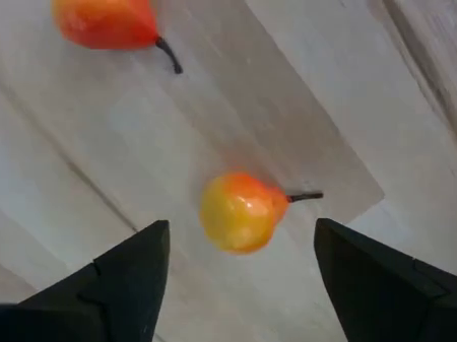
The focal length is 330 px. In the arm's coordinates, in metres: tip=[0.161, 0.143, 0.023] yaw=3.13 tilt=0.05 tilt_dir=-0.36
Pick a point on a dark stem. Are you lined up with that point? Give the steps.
Dark stem: pixel (160, 44)
Going straight down, the gripper lands at: (250, 218)
Offset right in the image ≈ -0.033 m
Offset up in the image ≈ 0.061 m
Image right, in the arm's axes = (cos(yaw), sin(yaw)) = (cos(3.13), sin(3.13)) = (-1.000, 0.012)
Image up, in the arm's axes = (-sin(yaw), cos(yaw)) = (-0.012, -1.000)
Move = offset right × image right + offset up × image up = -0.033 × (-1.000, 0.012) + 0.061 × (-0.012, -1.000) = (0.032, -0.061) m
Target = tip + move = (0.161, 0.143) + (0.032, -0.061) = (0.193, 0.082) m
Length of the move = √(0.032² + (-0.061)²) = 0.069 m
Lined up (within 0.02 m)? 0.069 ≥ 0.02, so no
